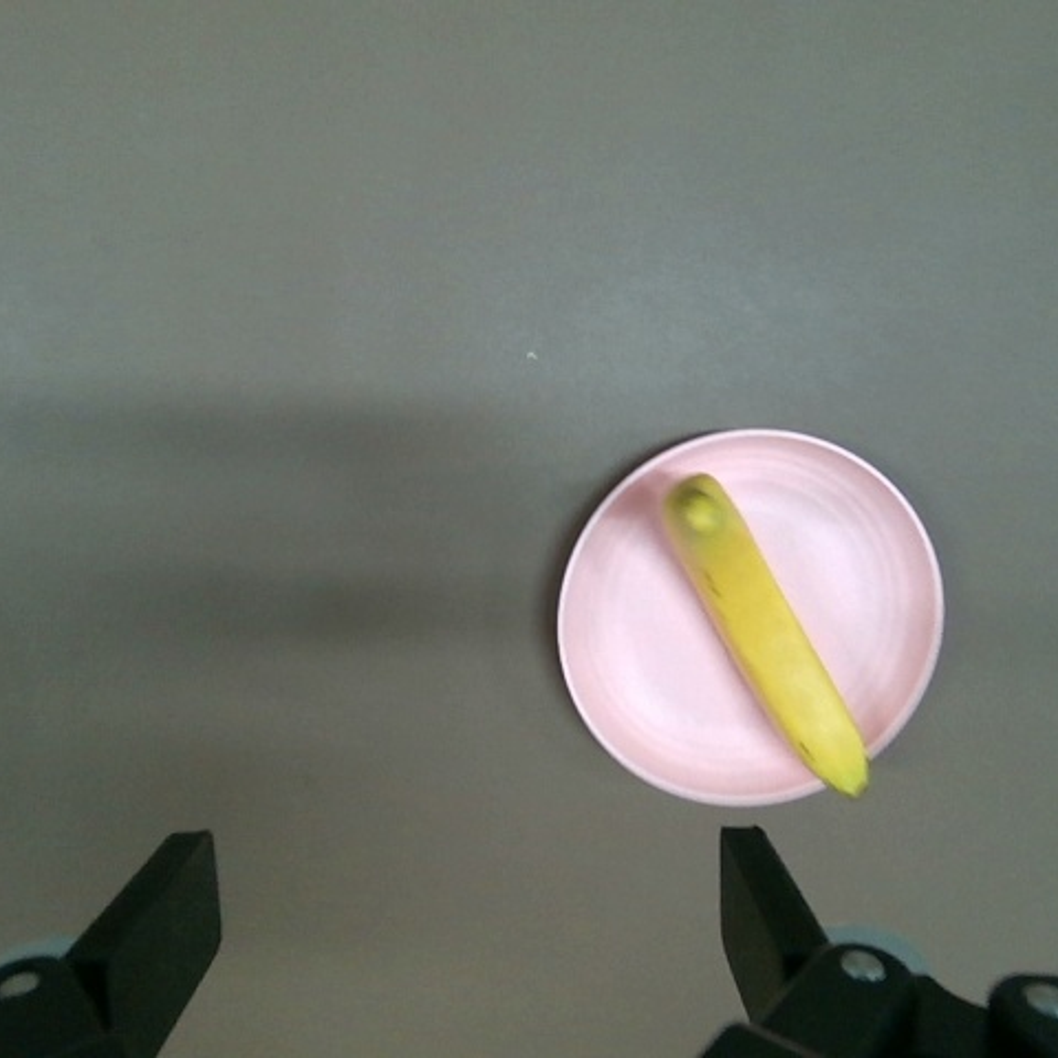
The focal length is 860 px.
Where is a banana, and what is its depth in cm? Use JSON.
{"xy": [728, 571], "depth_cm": 39.6}
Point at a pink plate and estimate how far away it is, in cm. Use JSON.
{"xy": [660, 693], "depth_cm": 45.5}
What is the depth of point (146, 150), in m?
0.41
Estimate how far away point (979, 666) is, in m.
0.46
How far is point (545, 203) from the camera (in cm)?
41.6
